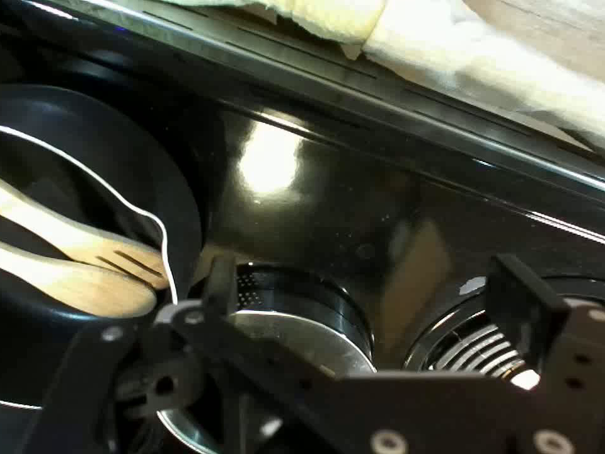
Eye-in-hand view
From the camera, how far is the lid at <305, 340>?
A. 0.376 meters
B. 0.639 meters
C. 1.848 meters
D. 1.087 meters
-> A
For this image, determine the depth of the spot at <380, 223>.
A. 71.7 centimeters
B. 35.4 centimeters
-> B
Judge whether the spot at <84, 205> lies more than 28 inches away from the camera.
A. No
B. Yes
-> A
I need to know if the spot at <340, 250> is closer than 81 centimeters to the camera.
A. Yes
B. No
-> A
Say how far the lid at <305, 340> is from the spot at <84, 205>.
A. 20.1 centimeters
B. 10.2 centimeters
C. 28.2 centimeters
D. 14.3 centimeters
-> A
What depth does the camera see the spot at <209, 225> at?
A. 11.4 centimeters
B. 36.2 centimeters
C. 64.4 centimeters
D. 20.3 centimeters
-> B
